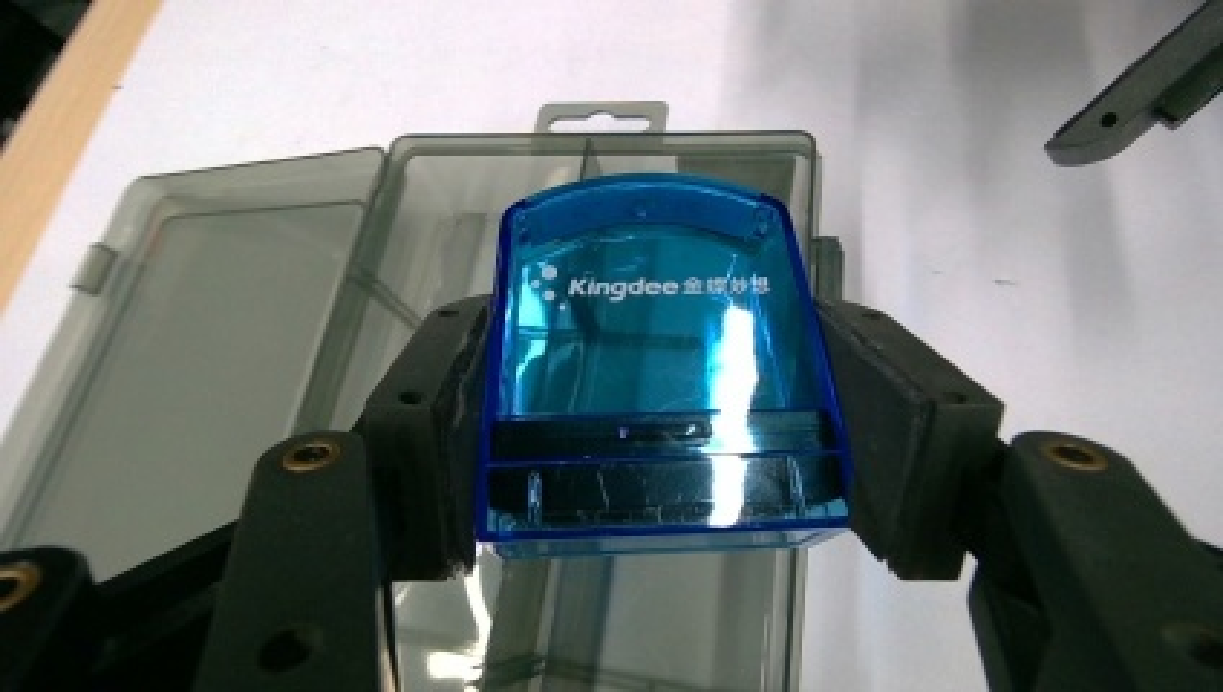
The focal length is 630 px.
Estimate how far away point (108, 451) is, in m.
0.23
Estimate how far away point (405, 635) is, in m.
0.18
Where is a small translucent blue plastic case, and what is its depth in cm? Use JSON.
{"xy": [664, 436], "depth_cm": 8.8}
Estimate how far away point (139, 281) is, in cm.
25.2
